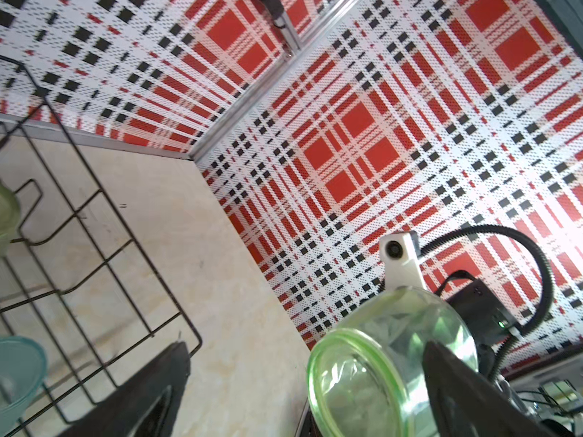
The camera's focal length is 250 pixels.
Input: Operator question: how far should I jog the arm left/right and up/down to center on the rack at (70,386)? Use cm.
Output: Move 27.9 centimeters left and 21.4 centimeters down.
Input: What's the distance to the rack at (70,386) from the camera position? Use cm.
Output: Approximately 29.4 centimeters.
